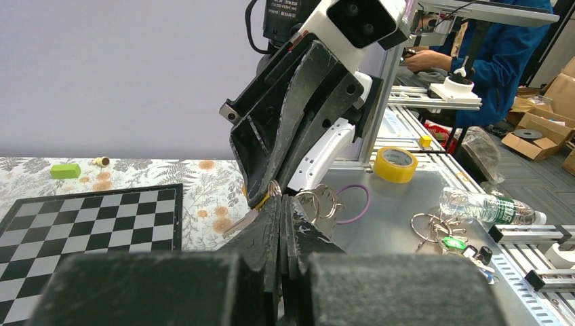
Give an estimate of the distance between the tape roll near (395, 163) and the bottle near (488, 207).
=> 9.3in.
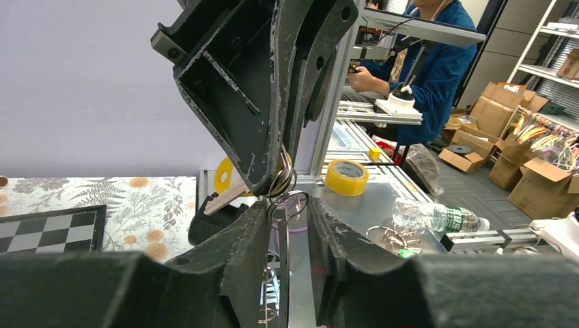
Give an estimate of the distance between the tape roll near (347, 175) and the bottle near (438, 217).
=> 9.0in.
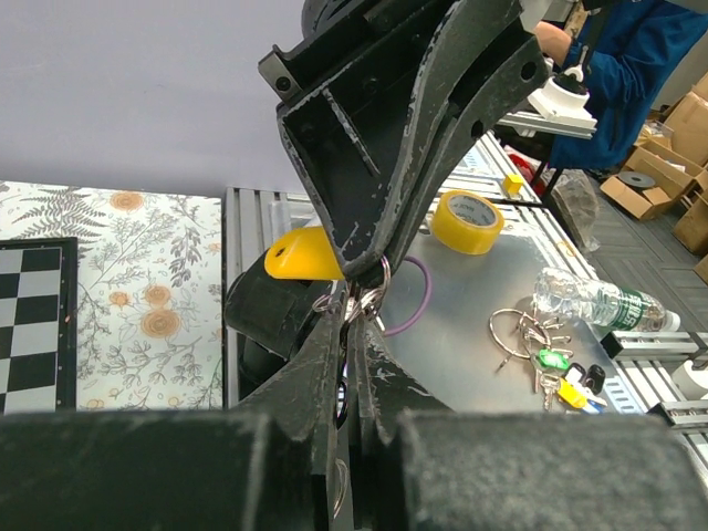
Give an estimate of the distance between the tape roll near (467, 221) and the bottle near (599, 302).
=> 8.7in.
